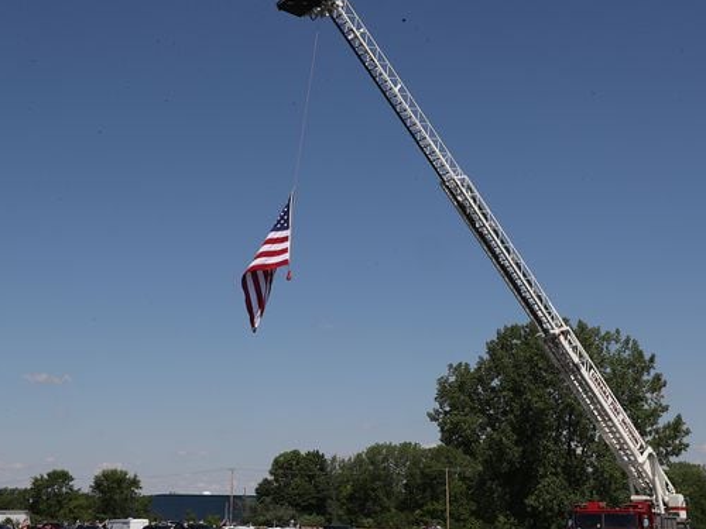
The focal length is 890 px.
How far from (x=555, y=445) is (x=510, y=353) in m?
7.78

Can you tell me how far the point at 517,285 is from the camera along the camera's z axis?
1484 inches

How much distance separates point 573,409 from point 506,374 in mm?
5457

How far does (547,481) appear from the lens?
197 ft

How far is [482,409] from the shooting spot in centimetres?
6649

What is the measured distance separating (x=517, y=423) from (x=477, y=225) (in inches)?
1180

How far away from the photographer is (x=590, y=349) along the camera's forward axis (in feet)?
207

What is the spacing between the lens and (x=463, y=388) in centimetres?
6719

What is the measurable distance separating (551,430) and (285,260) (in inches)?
1567

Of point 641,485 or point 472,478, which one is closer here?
point 641,485

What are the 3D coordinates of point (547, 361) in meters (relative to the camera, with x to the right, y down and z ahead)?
(13.63, 6.85, 62.71)

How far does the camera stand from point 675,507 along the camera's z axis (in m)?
39.5

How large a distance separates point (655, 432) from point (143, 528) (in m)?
35.9

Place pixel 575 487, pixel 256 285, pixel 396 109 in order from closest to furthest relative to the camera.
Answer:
pixel 256 285 → pixel 396 109 → pixel 575 487

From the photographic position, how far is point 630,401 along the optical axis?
61790mm

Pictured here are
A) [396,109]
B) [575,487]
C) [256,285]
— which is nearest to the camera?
[256,285]

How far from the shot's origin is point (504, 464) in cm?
6247

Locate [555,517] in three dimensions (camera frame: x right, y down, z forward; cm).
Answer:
(1382, 1725, 6075)

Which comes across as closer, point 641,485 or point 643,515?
point 643,515

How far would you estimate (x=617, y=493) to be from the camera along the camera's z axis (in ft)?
198

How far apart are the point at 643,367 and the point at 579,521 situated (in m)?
34.3

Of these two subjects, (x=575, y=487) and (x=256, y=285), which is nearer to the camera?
(x=256, y=285)

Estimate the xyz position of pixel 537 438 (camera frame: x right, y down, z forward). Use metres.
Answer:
(12.86, 12.13, 62.25)
